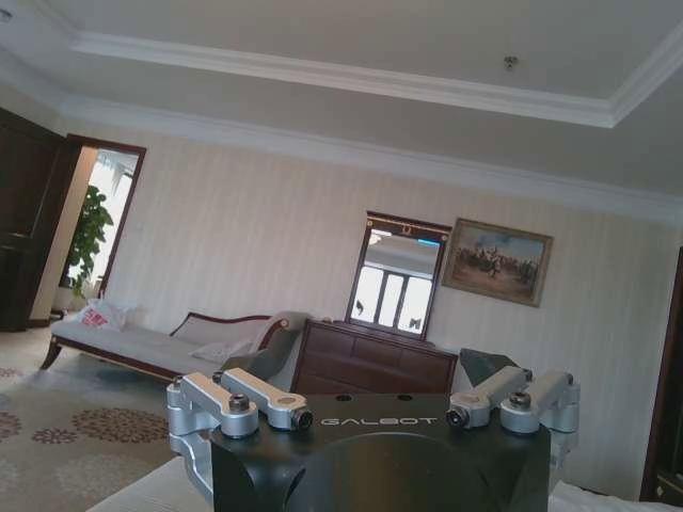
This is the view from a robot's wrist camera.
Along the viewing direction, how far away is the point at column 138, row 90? 3.61m
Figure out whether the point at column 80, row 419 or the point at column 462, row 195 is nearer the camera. the point at column 80, row 419
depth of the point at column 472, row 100 2.73m
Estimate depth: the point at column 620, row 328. 3.31m
